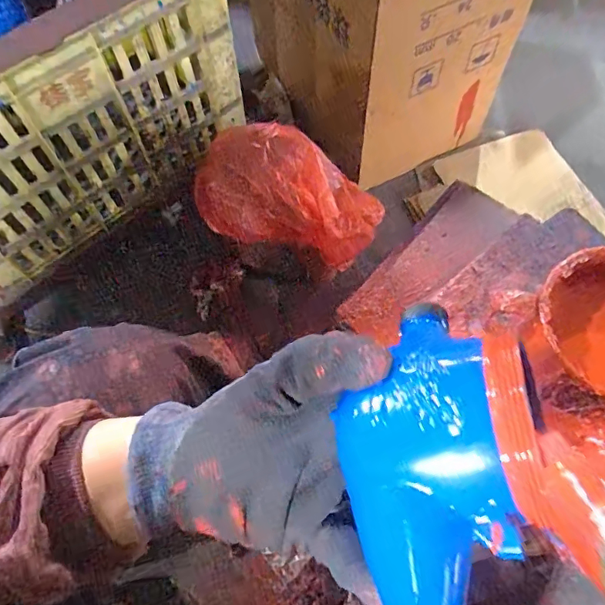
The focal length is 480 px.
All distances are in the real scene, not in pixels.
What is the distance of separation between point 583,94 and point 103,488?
4.497 ft

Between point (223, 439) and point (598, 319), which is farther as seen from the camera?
point (598, 319)

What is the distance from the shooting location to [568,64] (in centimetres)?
120.6

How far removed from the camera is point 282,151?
62.5 centimetres

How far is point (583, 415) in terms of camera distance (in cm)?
40.0

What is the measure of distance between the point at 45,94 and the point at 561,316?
0.586m

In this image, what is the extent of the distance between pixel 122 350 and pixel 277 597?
1.611 ft

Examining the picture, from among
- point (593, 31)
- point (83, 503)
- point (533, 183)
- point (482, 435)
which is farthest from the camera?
point (593, 31)

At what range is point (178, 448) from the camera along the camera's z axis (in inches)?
8.49

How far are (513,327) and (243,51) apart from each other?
3.002ft

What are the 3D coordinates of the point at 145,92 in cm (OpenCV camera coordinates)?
(-21.5, -28.8, 65.8)

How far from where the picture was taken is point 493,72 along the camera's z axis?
887 millimetres

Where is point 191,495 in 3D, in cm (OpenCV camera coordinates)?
(-5.1, 8.8, 21.8)

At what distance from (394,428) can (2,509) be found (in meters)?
0.192

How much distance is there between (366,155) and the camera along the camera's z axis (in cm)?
92.6

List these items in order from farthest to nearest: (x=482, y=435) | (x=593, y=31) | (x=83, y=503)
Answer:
(x=593, y=31) → (x=83, y=503) → (x=482, y=435)

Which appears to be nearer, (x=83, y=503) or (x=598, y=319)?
(x=83, y=503)

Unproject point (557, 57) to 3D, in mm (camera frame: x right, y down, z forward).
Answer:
(654, -629, 1239)

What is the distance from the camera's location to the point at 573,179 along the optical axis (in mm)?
992

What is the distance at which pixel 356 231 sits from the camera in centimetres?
65.2

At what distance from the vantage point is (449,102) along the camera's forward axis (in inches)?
35.32

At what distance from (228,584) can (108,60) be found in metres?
0.703

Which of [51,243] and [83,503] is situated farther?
[51,243]
